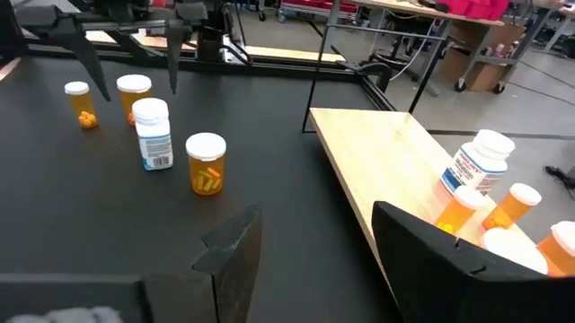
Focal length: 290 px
Would the large white cap at (504, 241) mostly fit inside a crop of the image's left half?
No.
Stitching this image onto the right end of a panorama, would the large white cap at (504, 241) sit nearer the stitch line than the far edge?
No.
Trimming the picture strip by strip from its bottom, does the large white cap at (504, 241) survive longer than the bottle at (150, 107)?
No.
